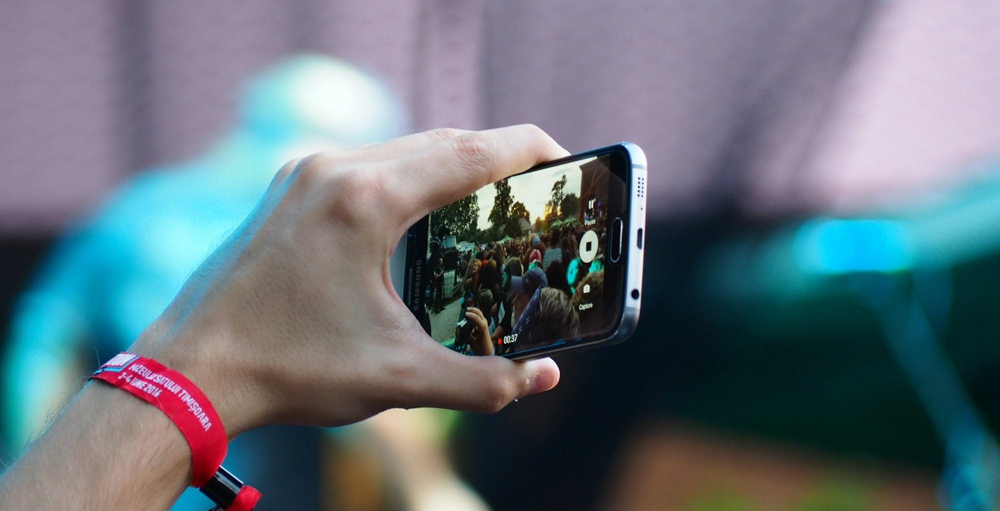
From the viewpoint of this photo, the red wristband near column 174, row 406 is 31.2 centimeters away.
Between the spot at column 214, row 425 and the black smartphone near column 534, row 258, the one more in the foreground is the spot at column 214, row 425.
A string stretched from the black smartphone near column 534, row 258 to the red wristband near column 174, row 406 would measure 16.9 centimeters.
The real-world distance between the spot at column 214, row 425 and the spot at column 257, row 313 is approximately 4.6 centimeters.
